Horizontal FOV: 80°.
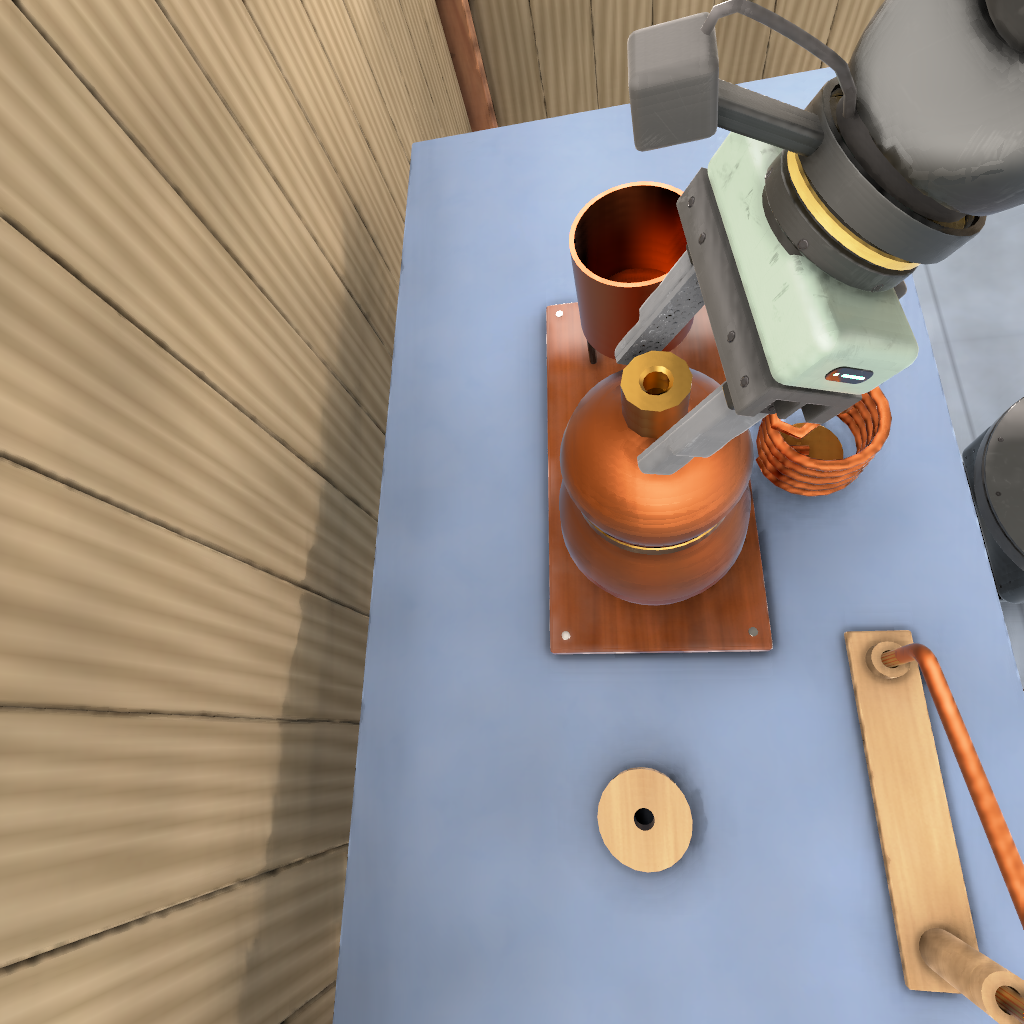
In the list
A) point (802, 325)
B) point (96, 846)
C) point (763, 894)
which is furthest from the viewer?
point (763, 894)

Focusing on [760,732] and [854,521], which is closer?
[760,732]

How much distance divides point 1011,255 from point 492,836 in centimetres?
168.5

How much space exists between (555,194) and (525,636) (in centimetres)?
53.9

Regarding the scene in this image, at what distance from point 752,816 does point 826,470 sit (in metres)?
0.281

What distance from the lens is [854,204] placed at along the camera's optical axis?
7.37 inches

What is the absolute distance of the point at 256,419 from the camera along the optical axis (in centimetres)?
61.7

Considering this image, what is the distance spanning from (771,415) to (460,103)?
148.7cm

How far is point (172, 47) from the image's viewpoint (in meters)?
0.527

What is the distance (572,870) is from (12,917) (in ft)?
1.225

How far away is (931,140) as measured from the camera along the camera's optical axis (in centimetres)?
17.0

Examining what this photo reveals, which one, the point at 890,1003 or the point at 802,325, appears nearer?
the point at 802,325

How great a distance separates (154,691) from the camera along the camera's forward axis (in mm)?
466

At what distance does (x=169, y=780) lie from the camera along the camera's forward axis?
47.5cm

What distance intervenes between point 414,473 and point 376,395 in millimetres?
310

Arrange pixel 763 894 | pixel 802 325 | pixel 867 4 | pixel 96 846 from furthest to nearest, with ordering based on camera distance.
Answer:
1. pixel 867 4
2. pixel 763 894
3. pixel 96 846
4. pixel 802 325

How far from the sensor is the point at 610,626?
1.792 ft

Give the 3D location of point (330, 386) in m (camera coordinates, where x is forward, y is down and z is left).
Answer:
(0.776, -0.159, 0.230)

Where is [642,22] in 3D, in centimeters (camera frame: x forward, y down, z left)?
(147.6, -118.2, -31.5)

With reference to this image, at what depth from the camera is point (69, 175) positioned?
41.9 cm

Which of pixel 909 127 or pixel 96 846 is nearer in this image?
pixel 909 127

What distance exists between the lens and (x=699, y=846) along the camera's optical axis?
1.603 ft

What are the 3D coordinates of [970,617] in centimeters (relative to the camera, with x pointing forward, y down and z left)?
(50.6, 8.7, -37.9)
